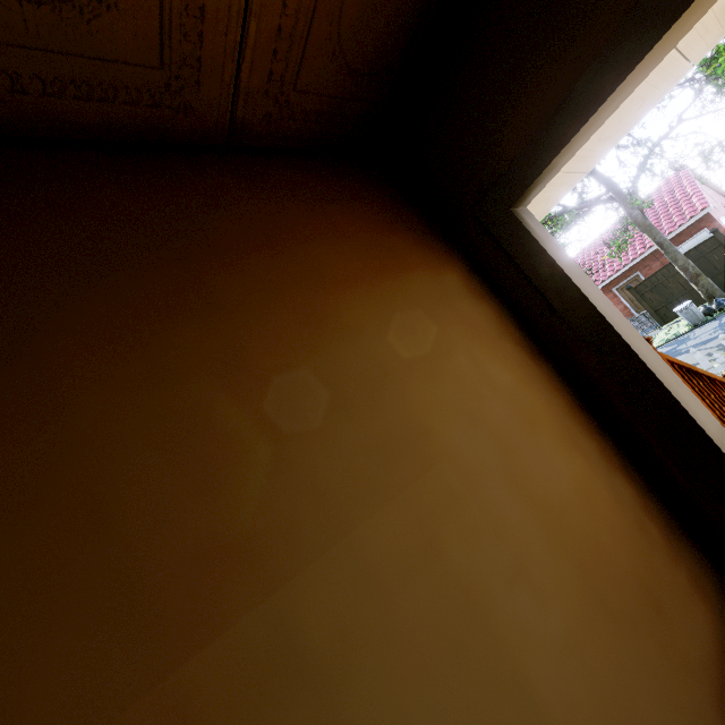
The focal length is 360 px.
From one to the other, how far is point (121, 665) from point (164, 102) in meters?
1.42

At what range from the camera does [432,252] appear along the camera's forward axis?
1.59 meters

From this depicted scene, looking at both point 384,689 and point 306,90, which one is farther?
point 306,90

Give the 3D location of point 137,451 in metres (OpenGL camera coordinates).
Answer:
(-0.46, -0.18, -0.75)

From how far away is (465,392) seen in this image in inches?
48.8

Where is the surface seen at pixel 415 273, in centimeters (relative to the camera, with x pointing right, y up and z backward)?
(21, 36, -146)

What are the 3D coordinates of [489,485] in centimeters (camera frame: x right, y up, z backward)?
(38, -37, -108)

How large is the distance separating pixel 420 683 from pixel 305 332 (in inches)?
34.4

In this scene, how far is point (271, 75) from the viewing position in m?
1.23

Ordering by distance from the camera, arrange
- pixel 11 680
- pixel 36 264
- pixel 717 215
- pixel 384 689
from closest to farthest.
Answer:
1. pixel 11 680
2. pixel 384 689
3. pixel 36 264
4. pixel 717 215

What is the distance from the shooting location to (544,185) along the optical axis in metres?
1.52

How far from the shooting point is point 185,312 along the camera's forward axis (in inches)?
37.3

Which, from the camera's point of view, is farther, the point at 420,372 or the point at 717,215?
the point at 717,215

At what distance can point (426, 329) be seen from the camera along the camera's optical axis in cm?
132

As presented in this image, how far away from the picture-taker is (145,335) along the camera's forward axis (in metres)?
0.87

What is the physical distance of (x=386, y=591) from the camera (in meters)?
0.81

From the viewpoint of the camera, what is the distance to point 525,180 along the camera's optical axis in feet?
4.77

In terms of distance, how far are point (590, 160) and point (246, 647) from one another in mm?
4550

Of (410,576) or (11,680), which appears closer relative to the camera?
(11,680)

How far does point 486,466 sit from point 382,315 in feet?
1.94

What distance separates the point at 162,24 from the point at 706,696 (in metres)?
2.39

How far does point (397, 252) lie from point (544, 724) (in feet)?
4.77

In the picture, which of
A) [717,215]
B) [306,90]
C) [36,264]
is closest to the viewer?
[36,264]
